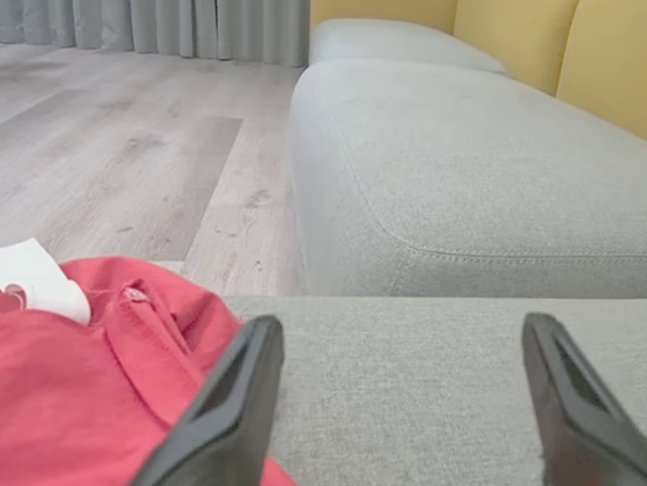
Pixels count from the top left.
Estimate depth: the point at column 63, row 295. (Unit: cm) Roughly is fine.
approx. 24 cm

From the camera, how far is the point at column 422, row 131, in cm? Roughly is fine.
approx. 81 cm

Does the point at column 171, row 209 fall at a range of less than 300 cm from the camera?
yes

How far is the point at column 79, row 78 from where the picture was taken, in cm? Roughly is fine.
approx. 276 cm

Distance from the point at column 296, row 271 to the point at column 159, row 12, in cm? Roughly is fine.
approx. 273 cm

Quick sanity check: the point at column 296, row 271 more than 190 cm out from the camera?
no

